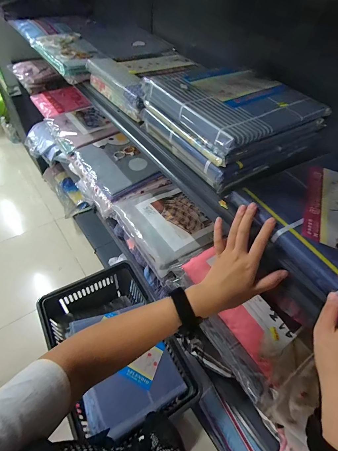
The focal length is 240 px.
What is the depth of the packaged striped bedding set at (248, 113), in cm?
47.7
